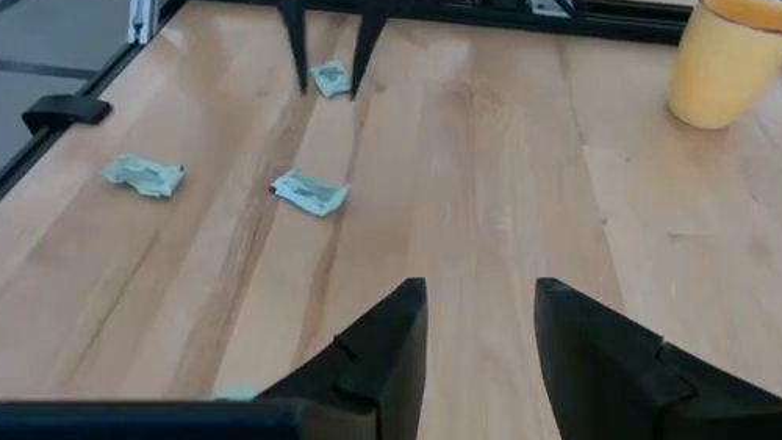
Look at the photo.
<question>How far forward is the cup, measured from the fingertips along where the gripper points? Tell me briefly.</question>
<answer>33 centimetres in the pointing direction.</answer>
<question>Could you tell me the side and height adjustment to line the gripper up with the cup? Tell me briefly.</question>
<answer>Move 24 centimetres right and 5 centimetres up to align with the cup.</answer>
